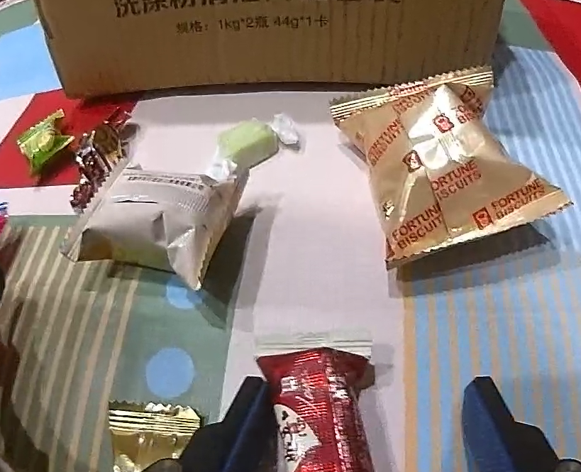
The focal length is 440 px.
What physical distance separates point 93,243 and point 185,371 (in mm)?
56

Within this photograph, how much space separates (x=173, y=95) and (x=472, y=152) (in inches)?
6.42

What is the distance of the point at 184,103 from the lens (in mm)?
220

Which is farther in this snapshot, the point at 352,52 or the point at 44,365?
the point at 352,52

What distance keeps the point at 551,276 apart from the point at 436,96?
0.254 ft

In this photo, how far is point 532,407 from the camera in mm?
111

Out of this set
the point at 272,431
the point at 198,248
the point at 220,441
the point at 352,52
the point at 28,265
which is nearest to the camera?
the point at 220,441

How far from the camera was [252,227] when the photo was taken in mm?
164

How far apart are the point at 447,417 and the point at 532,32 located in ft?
0.901

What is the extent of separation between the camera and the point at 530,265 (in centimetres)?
14.1

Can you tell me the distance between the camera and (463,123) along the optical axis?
0.135 m

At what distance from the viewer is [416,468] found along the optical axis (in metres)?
0.106

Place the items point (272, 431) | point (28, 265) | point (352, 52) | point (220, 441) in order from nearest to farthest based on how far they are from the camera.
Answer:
point (220, 441) < point (272, 431) < point (28, 265) < point (352, 52)

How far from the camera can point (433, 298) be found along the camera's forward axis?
138 mm

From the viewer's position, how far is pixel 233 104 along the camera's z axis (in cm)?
21.4

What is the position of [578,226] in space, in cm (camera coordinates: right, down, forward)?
(11.5, -0.6, 14.9)

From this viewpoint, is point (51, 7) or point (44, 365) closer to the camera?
point (44, 365)

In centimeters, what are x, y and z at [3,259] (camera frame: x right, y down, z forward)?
(-13.4, 0.8, 17.1)

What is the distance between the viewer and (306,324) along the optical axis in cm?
13.8

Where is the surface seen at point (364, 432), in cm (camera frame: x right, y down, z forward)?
(1.9, 5.3, 10.9)

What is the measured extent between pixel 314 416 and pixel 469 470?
0.159 ft

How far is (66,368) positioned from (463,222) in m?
0.146

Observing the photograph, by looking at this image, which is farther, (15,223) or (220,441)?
(15,223)
